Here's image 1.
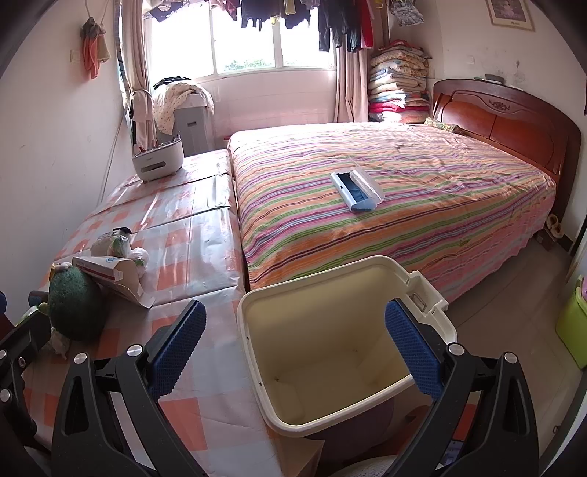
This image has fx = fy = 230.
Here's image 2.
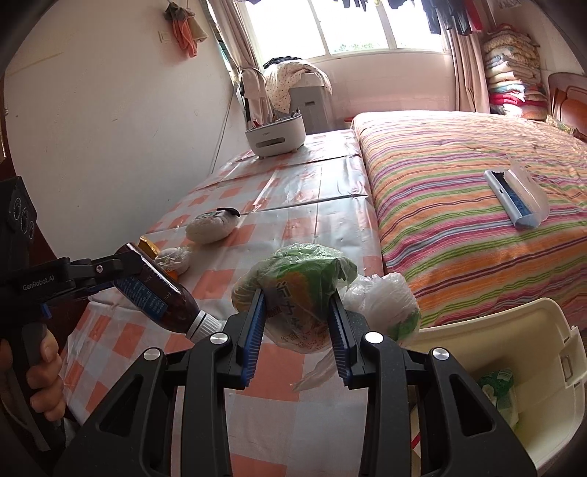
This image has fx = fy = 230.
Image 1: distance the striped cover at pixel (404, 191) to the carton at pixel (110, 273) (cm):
56.8
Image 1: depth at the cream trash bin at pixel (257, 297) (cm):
26.0
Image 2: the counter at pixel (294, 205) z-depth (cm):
41.9
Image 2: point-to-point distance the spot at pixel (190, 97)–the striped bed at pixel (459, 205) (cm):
126.6
